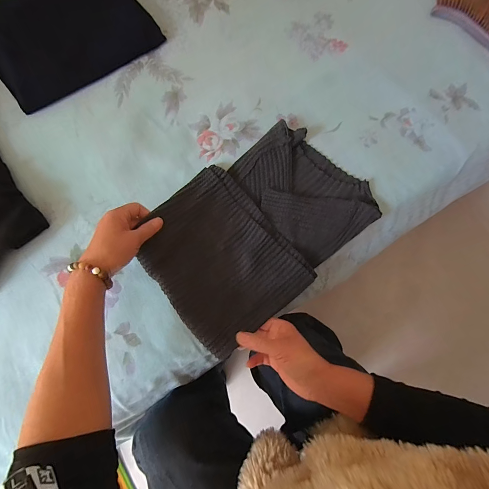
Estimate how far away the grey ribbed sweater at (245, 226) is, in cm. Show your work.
Endpoints: (189, 329), (363, 179)
Actual size ≈ 36.5 cm
Size in the image = √((363 − 189)² + (329 − 179)²) = 230 px
Focal length ≈ 280 px
Distance = focal length × actual size ÷ size in the image = 280 × 36.5 ÷ 230 = 44.4 cm
